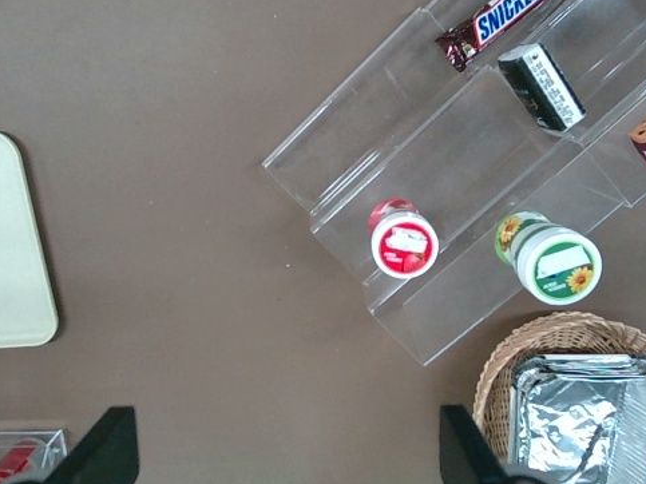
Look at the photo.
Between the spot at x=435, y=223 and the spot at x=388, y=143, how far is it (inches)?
About 4.1in

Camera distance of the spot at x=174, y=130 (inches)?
About 22.9in

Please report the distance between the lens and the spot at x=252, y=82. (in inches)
About 22.2in

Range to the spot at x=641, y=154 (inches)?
About 18.4in

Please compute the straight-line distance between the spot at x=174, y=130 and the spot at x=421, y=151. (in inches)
About 10.7in

